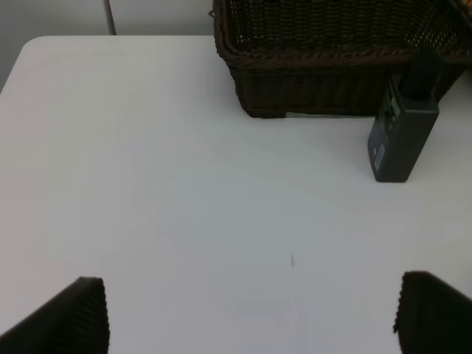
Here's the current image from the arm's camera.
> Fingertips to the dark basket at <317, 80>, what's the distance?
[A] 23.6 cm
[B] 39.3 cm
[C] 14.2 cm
B
